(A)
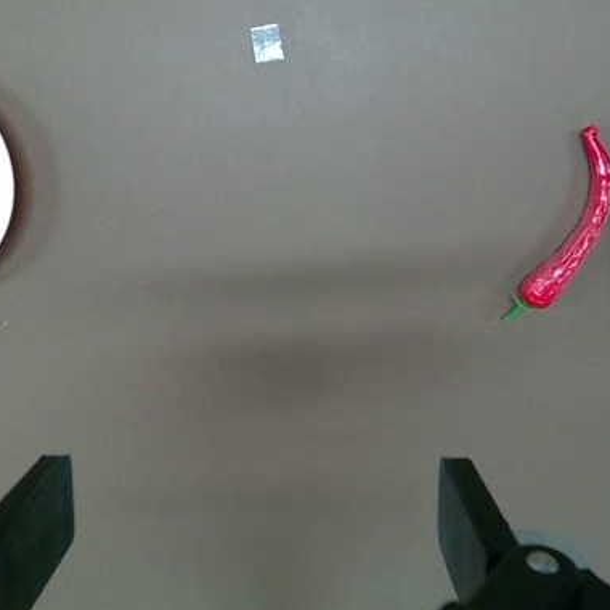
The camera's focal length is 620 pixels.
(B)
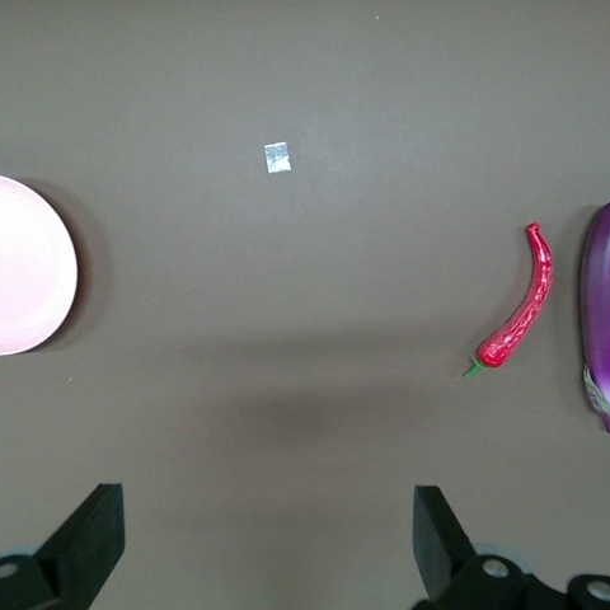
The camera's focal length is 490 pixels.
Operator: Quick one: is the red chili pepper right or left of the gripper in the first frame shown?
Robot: Right.
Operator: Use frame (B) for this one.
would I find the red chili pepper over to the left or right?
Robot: Right.
